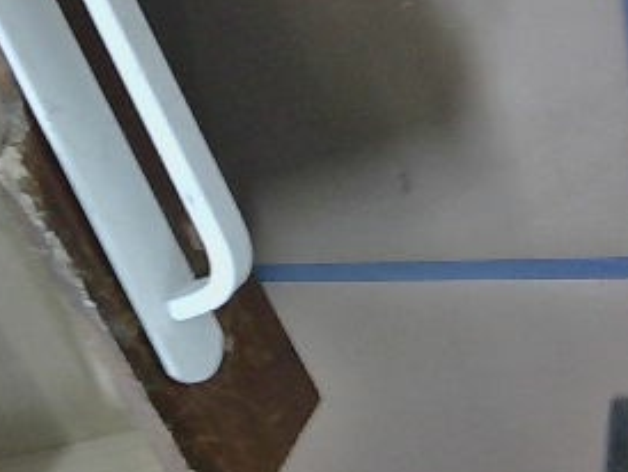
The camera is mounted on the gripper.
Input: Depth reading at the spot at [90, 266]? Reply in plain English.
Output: From the viewpoint of this photo, the spot at [90, 266] is 0.311 meters away.
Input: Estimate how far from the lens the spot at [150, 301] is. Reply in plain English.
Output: The image puts the spot at [150, 301] at a depth of 0.320 meters.
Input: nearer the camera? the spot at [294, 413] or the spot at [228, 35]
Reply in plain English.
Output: Measured from the camera, the closer of the spot at [294, 413] and the spot at [228, 35] is the spot at [294, 413].
